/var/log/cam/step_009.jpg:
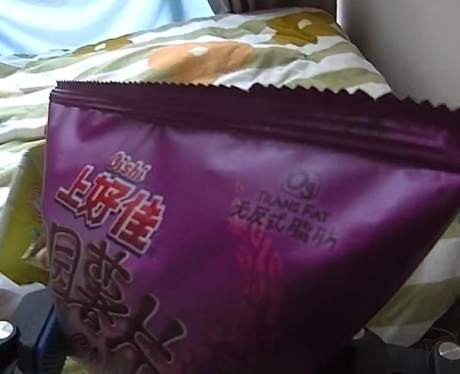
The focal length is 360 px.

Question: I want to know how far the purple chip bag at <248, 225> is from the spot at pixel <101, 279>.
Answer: ~37 millimeters

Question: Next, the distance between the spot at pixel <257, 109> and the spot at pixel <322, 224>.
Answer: ~25 millimeters

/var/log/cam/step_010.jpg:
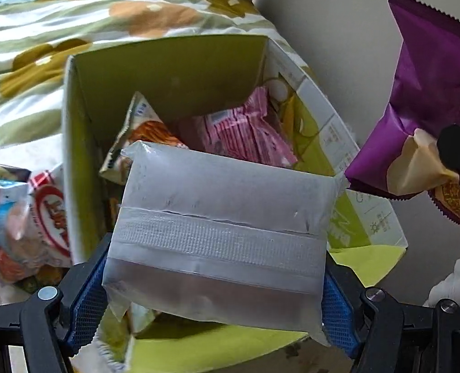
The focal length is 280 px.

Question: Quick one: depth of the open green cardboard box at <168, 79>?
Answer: ~323 millimeters

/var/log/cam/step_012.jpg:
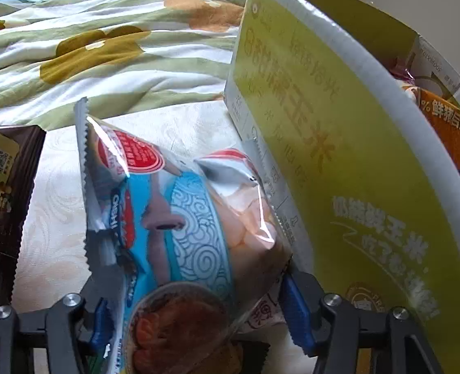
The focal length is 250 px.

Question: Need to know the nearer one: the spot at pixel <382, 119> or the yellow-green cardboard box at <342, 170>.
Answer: the spot at pixel <382, 119>

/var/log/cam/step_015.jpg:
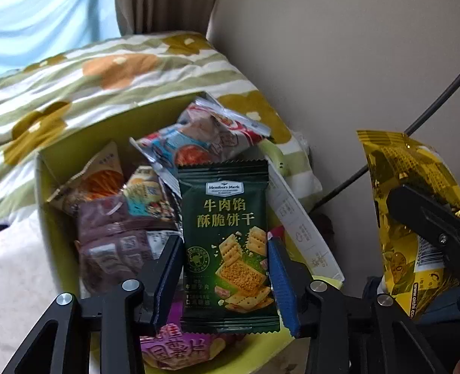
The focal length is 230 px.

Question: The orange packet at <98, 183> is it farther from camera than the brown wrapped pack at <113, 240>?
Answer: yes

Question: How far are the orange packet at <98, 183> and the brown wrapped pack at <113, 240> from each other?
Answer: ~126 millimeters

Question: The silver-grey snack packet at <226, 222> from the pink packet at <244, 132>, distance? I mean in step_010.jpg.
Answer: ~233 millimeters

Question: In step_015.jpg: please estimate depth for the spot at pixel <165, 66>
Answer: ~794 millimeters

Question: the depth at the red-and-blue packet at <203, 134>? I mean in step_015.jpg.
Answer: ~224 millimeters

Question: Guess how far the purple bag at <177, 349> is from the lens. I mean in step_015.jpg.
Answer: ~157 millimeters

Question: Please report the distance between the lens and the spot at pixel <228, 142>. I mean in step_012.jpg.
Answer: ~200 millimeters

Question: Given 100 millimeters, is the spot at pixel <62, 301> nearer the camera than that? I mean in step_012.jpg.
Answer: yes

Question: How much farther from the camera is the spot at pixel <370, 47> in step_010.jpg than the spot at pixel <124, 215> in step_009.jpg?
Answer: 651 millimeters

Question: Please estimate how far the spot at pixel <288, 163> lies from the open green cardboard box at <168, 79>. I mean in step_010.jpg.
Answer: ~177 millimeters

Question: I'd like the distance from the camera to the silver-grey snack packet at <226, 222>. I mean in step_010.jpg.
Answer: ~85 millimeters

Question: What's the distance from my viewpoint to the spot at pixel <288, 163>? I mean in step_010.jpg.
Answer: ~307 millimeters

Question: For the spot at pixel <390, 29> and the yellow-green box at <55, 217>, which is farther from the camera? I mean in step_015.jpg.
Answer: the spot at pixel <390, 29>

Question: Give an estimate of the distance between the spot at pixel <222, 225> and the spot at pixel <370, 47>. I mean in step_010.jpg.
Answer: ~901 millimeters

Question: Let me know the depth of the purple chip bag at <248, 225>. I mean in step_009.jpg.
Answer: ~66 millimeters

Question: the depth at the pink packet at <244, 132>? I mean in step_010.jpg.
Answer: ~306 millimeters

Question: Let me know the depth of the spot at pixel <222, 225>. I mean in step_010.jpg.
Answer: ~84 millimeters

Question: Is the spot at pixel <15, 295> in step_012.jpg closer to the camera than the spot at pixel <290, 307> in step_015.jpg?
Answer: no

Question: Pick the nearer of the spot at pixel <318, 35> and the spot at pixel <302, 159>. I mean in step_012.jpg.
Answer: the spot at pixel <318, 35>

